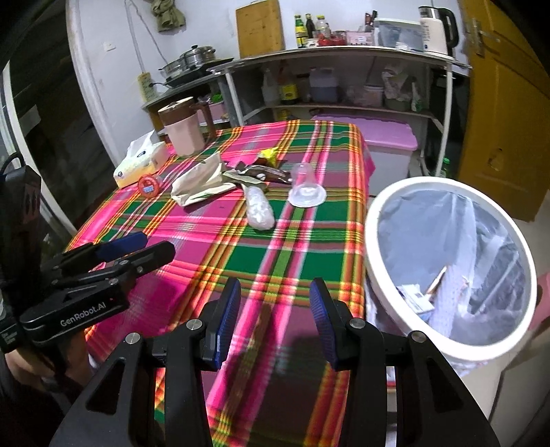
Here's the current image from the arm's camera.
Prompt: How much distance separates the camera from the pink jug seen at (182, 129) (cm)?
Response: 40.3 cm.

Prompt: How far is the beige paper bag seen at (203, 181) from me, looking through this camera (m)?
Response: 0.291 m.

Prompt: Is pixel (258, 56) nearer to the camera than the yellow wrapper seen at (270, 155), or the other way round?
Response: The yellow wrapper seen at (270, 155).

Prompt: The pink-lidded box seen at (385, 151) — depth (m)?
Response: 0.751 m.

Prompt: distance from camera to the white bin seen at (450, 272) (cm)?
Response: 20.6 cm.

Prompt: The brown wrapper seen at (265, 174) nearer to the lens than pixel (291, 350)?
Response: No.

